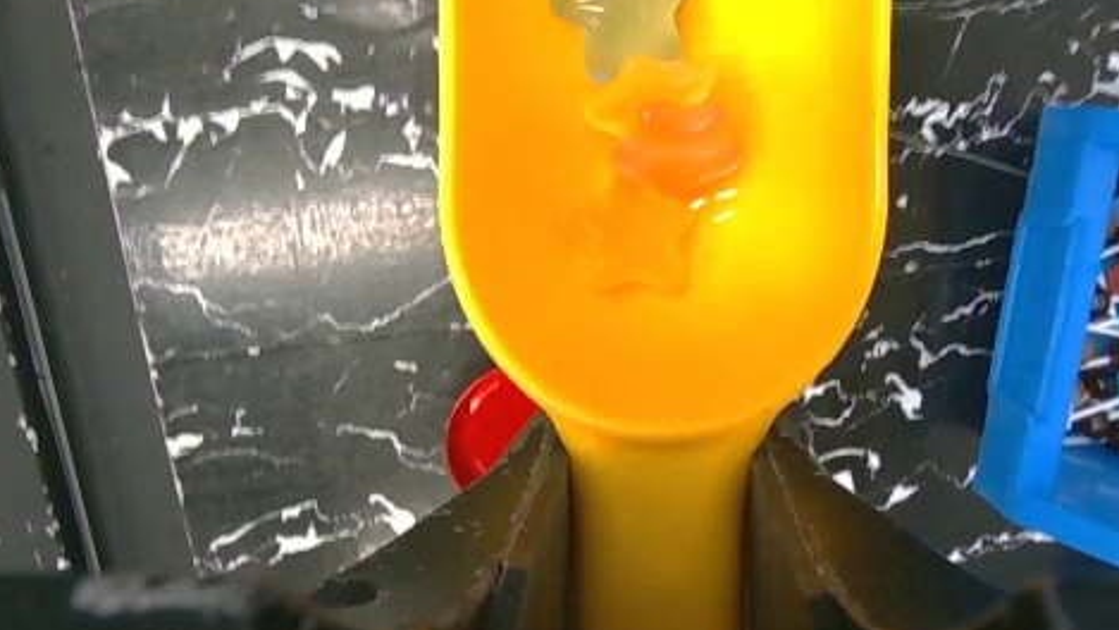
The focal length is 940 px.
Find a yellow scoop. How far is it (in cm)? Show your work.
Pixel: (664, 380)
Edge pixels: (456, 283), (869, 283)
Apparent span = 869 − 456 = 413 px
Actual span ≈ 5.2 cm
Distance from the camera = focal length × actual span / apparent span = 940 × 5.2 / 413 = 11.8 cm
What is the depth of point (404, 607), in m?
0.071
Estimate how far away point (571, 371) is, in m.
0.115
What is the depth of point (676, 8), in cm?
11.6
